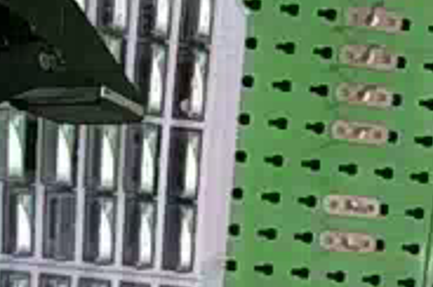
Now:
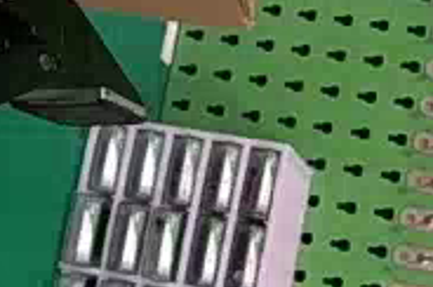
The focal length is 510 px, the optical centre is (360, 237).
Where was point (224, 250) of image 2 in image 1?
[169, 78]
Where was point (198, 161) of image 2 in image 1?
out of view
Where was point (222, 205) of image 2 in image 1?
[161, 31]
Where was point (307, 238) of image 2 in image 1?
[248, 81]
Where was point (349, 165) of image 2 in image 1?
[285, 5]
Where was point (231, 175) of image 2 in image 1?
out of view
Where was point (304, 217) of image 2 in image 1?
[244, 57]
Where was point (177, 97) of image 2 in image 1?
out of view
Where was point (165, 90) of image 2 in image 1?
out of view
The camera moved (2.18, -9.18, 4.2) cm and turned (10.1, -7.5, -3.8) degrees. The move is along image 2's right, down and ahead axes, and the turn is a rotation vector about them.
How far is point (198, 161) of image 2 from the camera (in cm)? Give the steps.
Same point in image 1: out of view, so can't triangulate
Estimated depth ≈ 52.1 cm
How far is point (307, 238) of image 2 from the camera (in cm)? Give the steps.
Same point in image 1: (248, 81)
Lens distortion: small
With the camera's turn undone = (248, 81) rotated by (-10.1, 7.5, 3.8) degrees = (326, 173)
Shift in y = 173 - 238 = -65 px
Pixels from centre = 173 - 237 = -64 px
Depth = (focal length * move down - pixels from centre * move ahead) / shift = (510 * (-9.18) - (-64) * 4.2) / (-65) = (-4681.8 - (-268.8)) / (-65) = -4413 / (-65) = 67.9 cm
